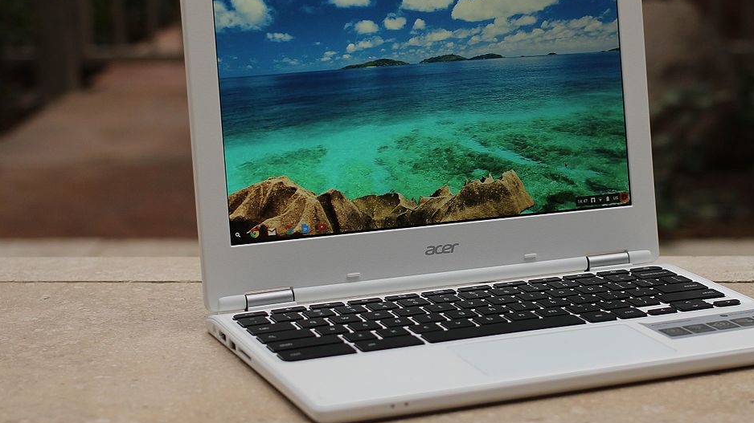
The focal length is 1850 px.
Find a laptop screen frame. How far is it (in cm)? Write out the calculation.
Pixel: (404, 240)
Endpoints: (194, 137), (647, 109)
Size in the image = √((647 − 194)² + (137 − 109)²) = 454 px
Physical size ≈ 26.3 cm
Distance from the camera = focal length × physical size ÷ size in the image = 1850 × 26.3 ÷ 454 = 107.2 cm
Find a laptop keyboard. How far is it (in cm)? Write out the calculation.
Pixel: (475, 311)
Endpoints: (249, 331), (735, 298)
Size in the image = √((735 − 249)² + (331 − 298)²) = 487 px
Physical size ≈ 26.8 cm
Distance from the camera = focal length × physical size ÷ size in the image = 1850 × 26.8 ÷ 487 = 101.8 cm
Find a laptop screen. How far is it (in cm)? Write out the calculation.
Pixel: (420, 103)
Endpoints: (223, 119), (620, 88)
Size in the image = √((620 − 223)² + (119 − 88)²) = 398 px
Physical size ≈ 23.2 cm
Distance from the camera = focal length × physical size ÷ size in the image = 1850 × 23.2 ÷ 398 = 107.8 cm
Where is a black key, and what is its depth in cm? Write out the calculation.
Pixel: (502, 329)
Endpoints: (424, 337), (583, 320)
Size in the image = √((583 − 424)² + (337 − 320)²) = 160 px
Physical size ≈ 8.5 cm
Distance from the camera = focal length × physical size ÷ size in the image = 1850 × 8.5 ÷ 160 = 98.3 cm
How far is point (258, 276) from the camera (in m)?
1.046
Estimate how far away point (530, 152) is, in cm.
109.9
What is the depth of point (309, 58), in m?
1.047
